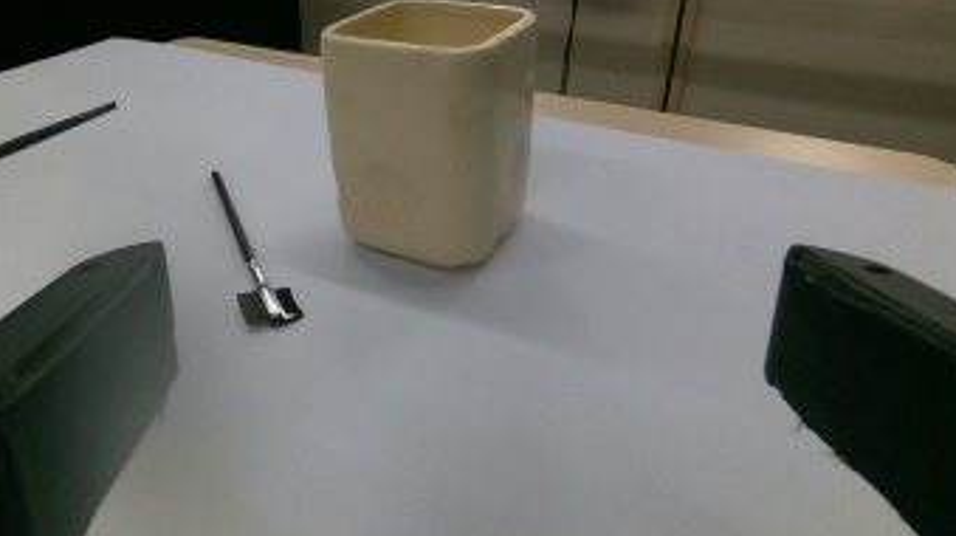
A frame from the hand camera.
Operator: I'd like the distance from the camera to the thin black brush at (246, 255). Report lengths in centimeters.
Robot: Maybe 30.9 cm.
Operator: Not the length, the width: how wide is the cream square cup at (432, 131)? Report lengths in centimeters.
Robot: Around 9.8 cm across.
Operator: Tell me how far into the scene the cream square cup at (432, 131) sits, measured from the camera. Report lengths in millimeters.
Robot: About 254 mm from the camera.
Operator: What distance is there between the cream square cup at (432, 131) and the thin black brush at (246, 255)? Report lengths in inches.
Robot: 4.7 in or so.
